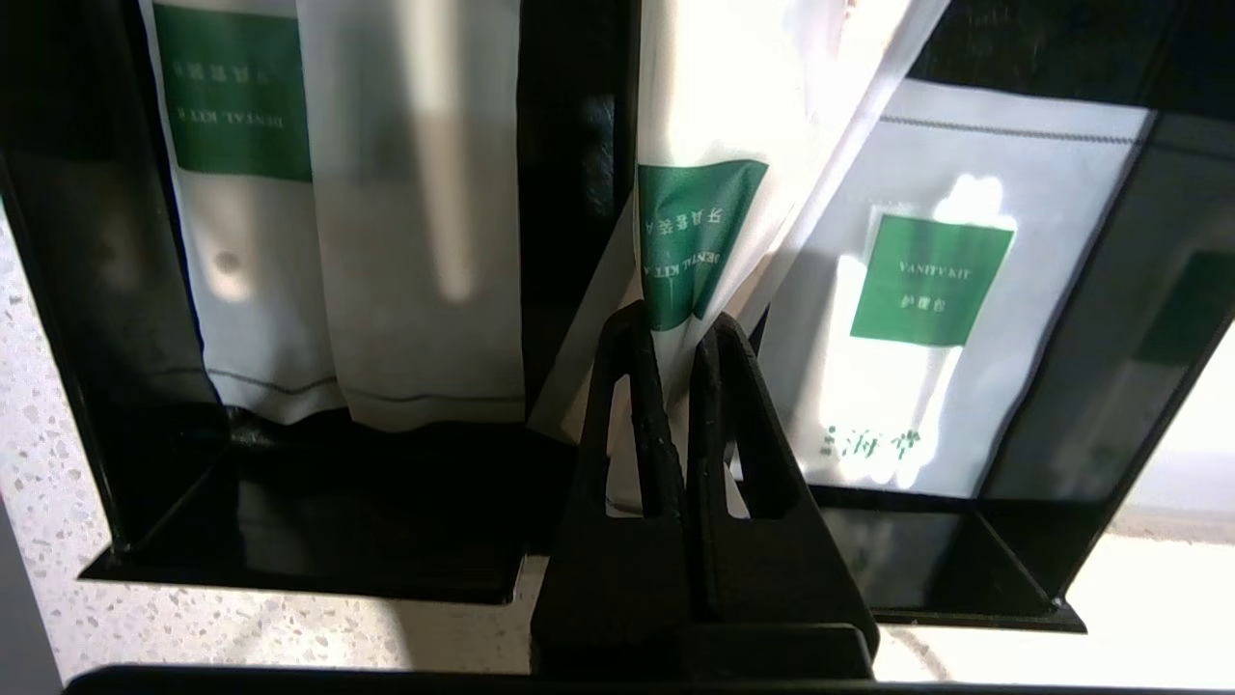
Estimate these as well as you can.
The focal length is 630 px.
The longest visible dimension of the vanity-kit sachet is 3.7 in.
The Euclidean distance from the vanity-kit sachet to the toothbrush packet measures 2.2 in.
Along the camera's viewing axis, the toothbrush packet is 4.7 in out.
